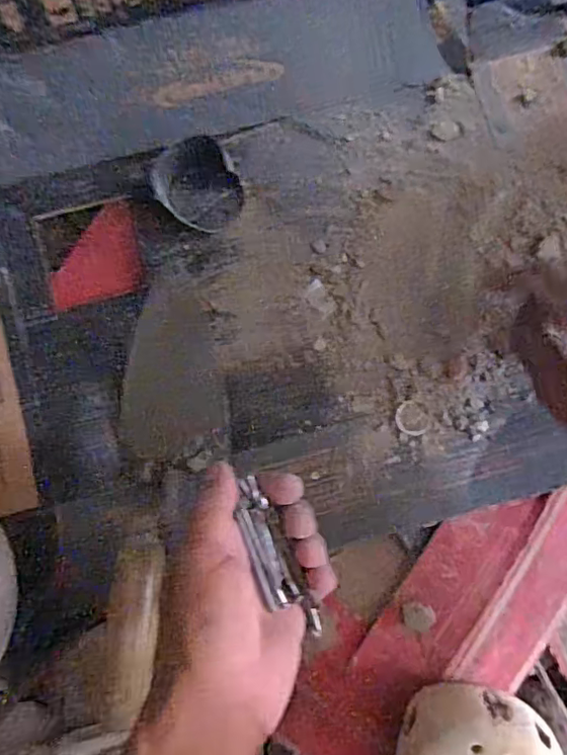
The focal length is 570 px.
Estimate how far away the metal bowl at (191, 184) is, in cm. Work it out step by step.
Edge pixels: (165, 149), (234, 218)
Real size ≈ 7.3 cm
Apparent size = √((234 − 165)² + (218 − 149)²) = 98 px
Distance from the camera = focal length × real size ÷ apparent size = 570 × 7.3 ÷ 98 = 42.5 cm
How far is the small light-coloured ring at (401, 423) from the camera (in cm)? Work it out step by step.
Edge pixels: (403, 401), (420, 436)
Real size ≈ 2.8 cm
Apparent size = √((420 − 403)² + (436 − 401)²) = 39 px
Distance from the camera = focal length × real size ÷ apparent size = 570 × 2.8 ÷ 39 = 40.9 cm
